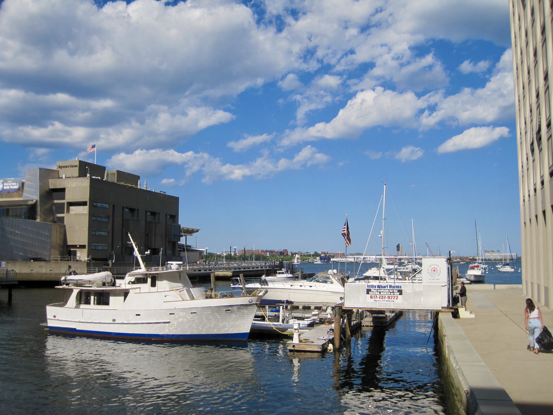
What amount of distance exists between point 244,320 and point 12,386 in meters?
11.6

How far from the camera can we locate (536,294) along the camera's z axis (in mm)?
25016

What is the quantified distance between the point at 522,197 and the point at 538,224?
8.52 m

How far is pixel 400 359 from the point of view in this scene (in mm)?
21219

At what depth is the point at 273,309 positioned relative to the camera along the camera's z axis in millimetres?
32969

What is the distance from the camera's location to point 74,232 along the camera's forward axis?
74.9 metres

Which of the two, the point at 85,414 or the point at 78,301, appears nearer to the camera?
the point at 85,414

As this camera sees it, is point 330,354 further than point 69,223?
No

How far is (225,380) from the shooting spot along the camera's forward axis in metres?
17.8

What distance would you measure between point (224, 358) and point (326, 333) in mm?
6087

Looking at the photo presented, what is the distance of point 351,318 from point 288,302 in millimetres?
9313

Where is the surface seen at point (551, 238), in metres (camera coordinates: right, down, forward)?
(12.65, 1.42, 20.25)

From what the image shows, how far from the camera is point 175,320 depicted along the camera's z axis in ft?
82.2

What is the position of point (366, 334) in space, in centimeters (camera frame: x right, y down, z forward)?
(569, 800, 2780)

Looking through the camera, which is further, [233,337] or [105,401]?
[233,337]

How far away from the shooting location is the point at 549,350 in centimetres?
1247

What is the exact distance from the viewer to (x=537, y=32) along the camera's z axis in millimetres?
22547

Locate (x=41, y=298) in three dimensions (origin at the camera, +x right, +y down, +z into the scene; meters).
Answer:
(-25.11, 9.77, 47.03)

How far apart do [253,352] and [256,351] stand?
324 mm

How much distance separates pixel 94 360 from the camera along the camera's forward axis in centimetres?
2105

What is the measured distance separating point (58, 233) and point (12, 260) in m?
8.02

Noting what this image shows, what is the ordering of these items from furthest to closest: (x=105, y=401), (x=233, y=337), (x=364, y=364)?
1. (x=233, y=337)
2. (x=364, y=364)
3. (x=105, y=401)

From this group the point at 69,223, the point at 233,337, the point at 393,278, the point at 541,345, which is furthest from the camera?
the point at 69,223
